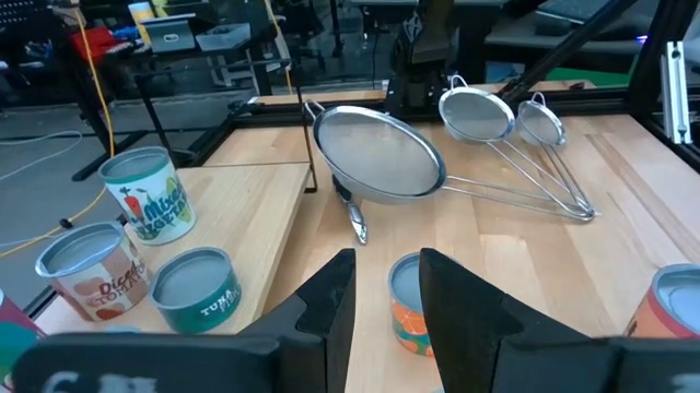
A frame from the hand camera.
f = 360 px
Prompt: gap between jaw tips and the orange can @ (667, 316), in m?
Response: Approximately 0.211 meters

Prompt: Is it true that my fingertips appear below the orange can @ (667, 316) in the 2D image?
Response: No

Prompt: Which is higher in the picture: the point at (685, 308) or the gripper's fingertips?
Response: The gripper's fingertips

